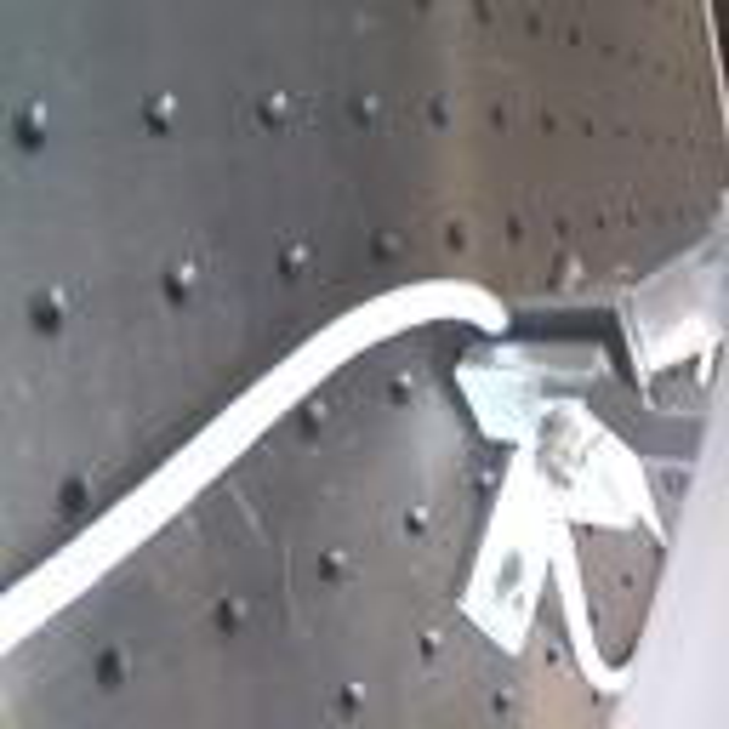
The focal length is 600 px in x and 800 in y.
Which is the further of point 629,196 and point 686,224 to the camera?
point 686,224

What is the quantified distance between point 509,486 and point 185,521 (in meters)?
0.088

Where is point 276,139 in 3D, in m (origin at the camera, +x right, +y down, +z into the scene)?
(-0.017, -0.035, 0.121)

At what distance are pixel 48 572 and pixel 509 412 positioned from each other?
0.100 meters

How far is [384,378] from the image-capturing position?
0.445 ft

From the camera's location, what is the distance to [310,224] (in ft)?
0.410

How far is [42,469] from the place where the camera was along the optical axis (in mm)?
92

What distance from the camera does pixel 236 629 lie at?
0.112m

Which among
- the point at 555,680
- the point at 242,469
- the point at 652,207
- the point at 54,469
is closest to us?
the point at 54,469

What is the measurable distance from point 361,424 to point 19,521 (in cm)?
7.2

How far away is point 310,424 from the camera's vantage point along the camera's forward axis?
0.409 ft

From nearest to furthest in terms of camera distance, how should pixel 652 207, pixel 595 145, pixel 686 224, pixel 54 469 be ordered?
pixel 54 469 → pixel 595 145 → pixel 652 207 → pixel 686 224

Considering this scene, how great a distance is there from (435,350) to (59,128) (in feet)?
0.304

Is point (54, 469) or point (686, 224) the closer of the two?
point (54, 469)

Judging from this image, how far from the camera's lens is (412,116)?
143mm

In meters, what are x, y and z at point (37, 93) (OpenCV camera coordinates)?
(-0.057, -0.036, 0.092)

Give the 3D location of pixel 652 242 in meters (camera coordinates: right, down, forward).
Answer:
(0.117, -0.036, 0.219)

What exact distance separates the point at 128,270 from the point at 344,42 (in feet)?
0.214

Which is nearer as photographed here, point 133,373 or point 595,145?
point 133,373

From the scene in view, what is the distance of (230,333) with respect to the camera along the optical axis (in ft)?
0.373

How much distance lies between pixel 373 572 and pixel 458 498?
29mm

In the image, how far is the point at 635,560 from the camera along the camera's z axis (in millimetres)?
206

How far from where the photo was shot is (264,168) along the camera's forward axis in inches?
4.68
